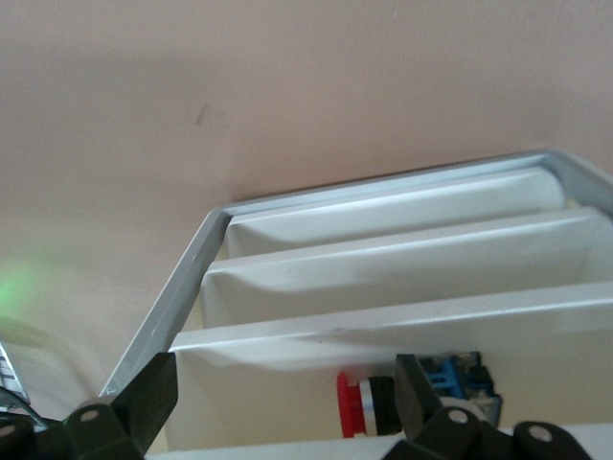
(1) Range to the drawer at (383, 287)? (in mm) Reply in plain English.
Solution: In this image, the depth of the drawer at (383, 287) is roughly 258 mm.
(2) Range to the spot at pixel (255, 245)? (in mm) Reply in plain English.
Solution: In this image, the depth of the spot at pixel (255, 245) is roughly 317 mm.
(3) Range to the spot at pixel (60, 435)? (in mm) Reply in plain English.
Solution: In this image, the depth of the spot at pixel (60, 435) is roughly 100 mm.
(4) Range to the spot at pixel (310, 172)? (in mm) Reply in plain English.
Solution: In this image, the depth of the spot at pixel (310, 172) is roughly 311 mm.
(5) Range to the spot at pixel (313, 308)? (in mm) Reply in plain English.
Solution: In this image, the depth of the spot at pixel (313, 308) is roughly 273 mm.
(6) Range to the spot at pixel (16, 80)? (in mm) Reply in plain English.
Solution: In this image, the depth of the spot at pixel (16, 80) is roughly 288 mm.
